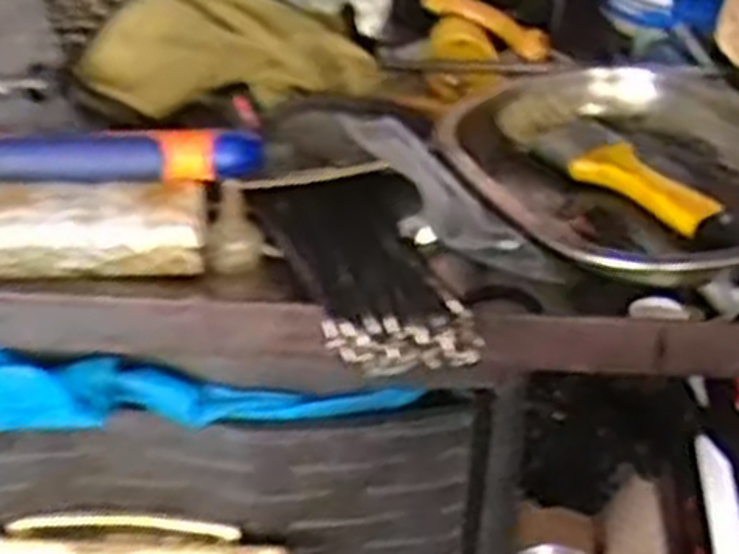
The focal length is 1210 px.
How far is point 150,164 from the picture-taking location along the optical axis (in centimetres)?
51.1

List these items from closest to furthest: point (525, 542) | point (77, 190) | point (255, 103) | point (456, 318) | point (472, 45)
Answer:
point (456, 318)
point (77, 190)
point (255, 103)
point (472, 45)
point (525, 542)

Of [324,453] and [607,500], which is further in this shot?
[607,500]

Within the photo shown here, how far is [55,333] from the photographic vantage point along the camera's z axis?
1.595 ft

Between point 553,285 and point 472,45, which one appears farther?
point 472,45

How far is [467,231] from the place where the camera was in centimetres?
49.5

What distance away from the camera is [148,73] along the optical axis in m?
0.592

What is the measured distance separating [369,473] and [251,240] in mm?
112

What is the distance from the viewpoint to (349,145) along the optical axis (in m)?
0.553

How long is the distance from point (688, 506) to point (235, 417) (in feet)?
1.130

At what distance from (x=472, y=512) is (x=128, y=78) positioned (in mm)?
262

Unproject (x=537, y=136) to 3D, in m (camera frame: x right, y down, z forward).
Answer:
(0.086, -0.072, 0.616)

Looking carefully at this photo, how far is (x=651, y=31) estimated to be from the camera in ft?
2.334

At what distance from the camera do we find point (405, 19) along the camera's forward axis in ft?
2.456

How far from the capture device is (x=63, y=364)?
49.5 cm

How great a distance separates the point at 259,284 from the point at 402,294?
8.9cm

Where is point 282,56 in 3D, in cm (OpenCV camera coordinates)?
(-4.2, -10.7, 59.2)

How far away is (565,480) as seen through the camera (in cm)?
69.0

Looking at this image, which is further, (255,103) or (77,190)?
(255,103)

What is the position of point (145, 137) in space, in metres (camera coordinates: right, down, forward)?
(-0.093, -0.059, 0.517)

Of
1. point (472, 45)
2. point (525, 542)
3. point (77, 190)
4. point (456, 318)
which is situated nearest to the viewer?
point (456, 318)

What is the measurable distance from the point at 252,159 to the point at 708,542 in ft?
1.181

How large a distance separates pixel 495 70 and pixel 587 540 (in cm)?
28.2
